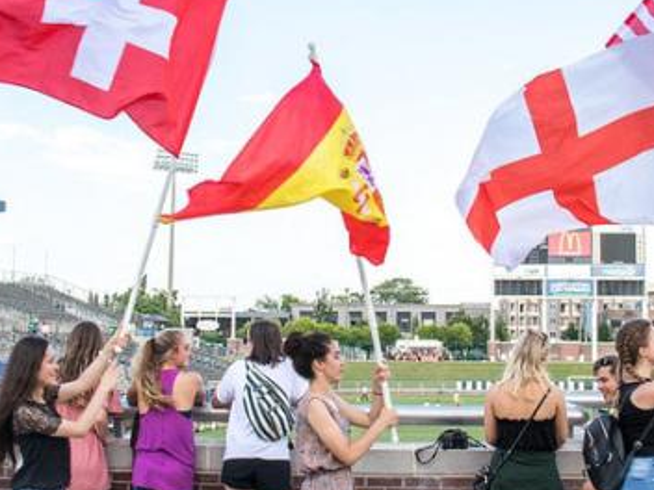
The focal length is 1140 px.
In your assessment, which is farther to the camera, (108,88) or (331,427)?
(108,88)

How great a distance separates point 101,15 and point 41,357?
2445mm

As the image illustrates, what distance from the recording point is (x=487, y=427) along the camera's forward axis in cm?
668

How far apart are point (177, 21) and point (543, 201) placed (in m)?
2.85

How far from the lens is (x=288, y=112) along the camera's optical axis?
7.13m

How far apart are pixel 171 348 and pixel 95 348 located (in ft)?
1.52

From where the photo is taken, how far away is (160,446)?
6.93 meters

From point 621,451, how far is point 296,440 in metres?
1.73

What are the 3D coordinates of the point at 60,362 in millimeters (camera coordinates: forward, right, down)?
(6877, -1612, 713)

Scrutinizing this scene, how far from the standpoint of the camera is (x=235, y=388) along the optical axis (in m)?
6.75

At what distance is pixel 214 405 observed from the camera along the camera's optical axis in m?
6.98

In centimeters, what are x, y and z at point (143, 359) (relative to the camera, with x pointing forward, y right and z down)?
(692, -111, 70)

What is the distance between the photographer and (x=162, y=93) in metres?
7.22

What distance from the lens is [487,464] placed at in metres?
7.15

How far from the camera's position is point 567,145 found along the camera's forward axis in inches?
315

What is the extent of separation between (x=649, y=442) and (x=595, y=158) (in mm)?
2536

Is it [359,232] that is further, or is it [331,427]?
[359,232]

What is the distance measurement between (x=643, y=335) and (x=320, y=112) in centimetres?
244

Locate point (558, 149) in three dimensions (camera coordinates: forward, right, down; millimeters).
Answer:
(8041, 1634, -676)

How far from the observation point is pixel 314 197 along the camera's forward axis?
274 inches

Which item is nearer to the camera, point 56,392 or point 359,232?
point 56,392
